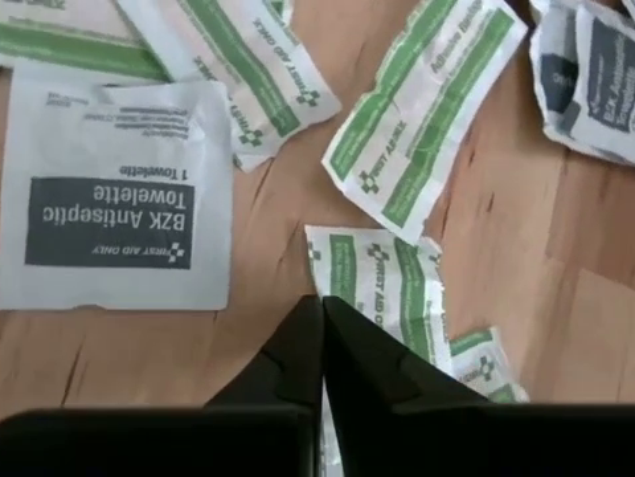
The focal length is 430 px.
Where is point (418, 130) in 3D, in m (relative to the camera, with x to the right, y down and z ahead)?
(0.029, -0.031, 0.128)

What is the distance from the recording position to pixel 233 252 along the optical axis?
0.362 feet

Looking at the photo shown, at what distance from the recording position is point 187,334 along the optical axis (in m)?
0.105

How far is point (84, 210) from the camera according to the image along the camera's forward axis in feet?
0.314

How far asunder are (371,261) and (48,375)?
0.085 meters

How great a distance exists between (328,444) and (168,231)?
6.5cm

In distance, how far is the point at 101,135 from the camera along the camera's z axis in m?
0.098

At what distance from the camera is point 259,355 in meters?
0.073

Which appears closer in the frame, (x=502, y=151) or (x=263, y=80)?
(x=263, y=80)

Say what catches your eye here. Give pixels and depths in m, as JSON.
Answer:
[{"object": "white antiseptic towelette packet", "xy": [111, 213], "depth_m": 0.098}, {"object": "green-and-white strip packet", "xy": [382, 284], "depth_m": 0.121}]

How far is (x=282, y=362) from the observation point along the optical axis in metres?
0.070

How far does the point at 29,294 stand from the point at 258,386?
0.212 feet

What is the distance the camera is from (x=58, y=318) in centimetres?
9.5

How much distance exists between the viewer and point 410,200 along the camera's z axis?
12.4cm

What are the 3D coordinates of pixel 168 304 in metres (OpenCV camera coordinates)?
(-0.036, 0.016, 0.102)

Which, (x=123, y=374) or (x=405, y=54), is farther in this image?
(x=405, y=54)

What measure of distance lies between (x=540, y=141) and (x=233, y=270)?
0.110 metres
